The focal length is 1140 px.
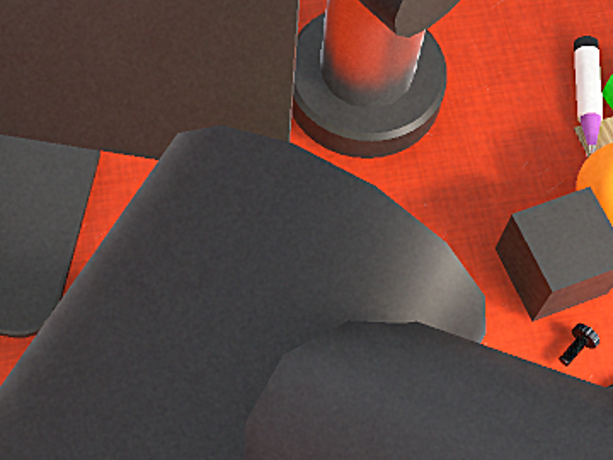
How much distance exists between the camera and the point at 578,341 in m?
0.775

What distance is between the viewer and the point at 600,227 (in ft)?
2.490

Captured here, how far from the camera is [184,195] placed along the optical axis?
11.26 inches

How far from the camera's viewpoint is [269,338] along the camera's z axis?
263 mm

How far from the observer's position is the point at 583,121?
2.767ft

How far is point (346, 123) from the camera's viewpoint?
2.653 ft

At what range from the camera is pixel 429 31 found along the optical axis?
0.885m

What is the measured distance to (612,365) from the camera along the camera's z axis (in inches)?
30.82
